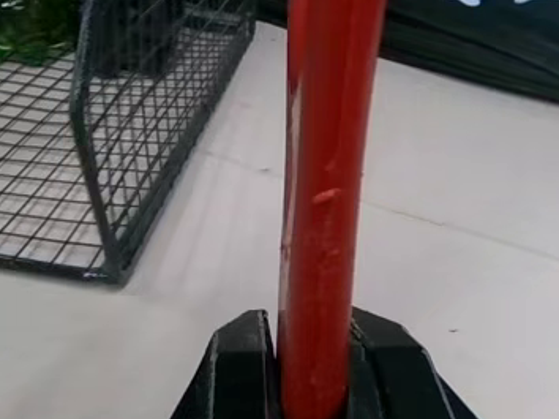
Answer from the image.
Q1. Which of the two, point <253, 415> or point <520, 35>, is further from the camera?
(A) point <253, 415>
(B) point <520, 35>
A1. B

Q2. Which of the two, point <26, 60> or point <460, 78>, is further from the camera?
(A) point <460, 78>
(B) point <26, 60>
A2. A

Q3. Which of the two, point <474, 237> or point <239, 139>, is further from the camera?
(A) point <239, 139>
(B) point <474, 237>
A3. A

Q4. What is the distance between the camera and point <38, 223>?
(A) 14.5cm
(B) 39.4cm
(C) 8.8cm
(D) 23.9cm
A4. D

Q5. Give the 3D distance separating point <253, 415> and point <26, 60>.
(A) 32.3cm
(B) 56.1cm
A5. A

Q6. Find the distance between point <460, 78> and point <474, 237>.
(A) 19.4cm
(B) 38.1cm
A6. A

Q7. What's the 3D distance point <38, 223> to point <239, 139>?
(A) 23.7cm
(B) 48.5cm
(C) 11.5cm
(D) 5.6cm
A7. C

